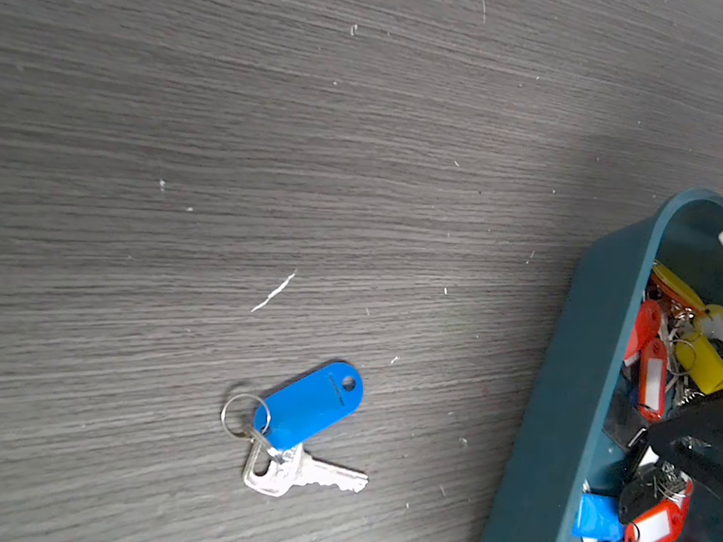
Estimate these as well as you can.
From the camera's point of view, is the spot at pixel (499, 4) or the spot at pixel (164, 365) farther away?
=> The spot at pixel (499, 4).
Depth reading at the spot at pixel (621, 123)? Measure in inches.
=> 12.5 inches.
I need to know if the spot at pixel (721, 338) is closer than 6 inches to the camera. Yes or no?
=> No.
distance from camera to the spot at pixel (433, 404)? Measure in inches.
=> 9.3 inches.
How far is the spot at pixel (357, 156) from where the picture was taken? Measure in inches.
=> 9.6 inches.
